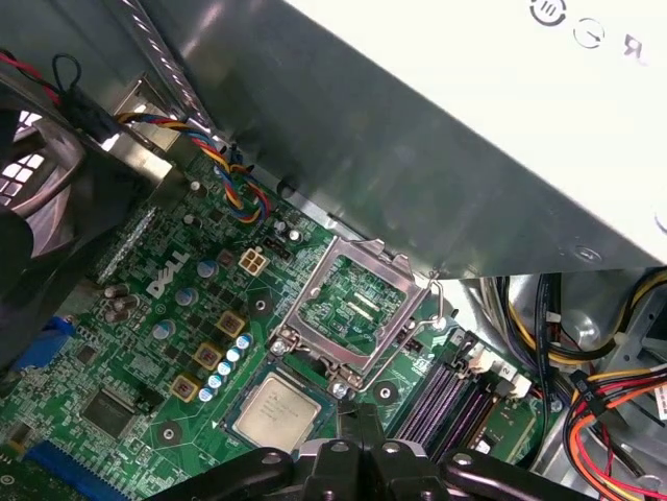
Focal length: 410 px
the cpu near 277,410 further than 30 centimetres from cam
Nope
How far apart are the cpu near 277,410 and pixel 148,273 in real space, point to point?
9.2 centimetres
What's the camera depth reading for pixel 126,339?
19.9 centimetres
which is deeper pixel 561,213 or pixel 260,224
Pixel 260,224
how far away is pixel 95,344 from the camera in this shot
19.8 centimetres
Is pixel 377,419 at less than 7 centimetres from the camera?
Nope
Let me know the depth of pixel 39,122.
12.6 centimetres
